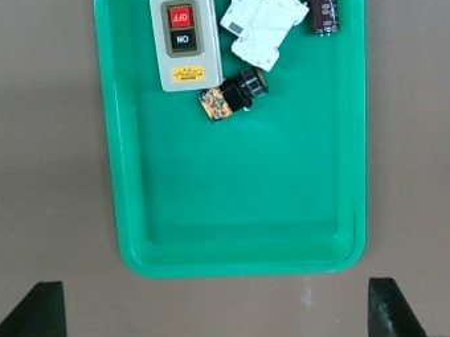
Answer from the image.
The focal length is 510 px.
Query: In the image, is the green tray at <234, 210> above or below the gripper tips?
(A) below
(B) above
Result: B
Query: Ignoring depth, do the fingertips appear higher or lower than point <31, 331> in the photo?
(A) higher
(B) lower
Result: A
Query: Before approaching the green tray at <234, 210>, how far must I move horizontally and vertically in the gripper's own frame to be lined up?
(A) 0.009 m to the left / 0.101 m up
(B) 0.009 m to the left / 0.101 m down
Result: B
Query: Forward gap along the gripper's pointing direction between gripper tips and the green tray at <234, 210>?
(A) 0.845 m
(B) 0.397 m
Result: B
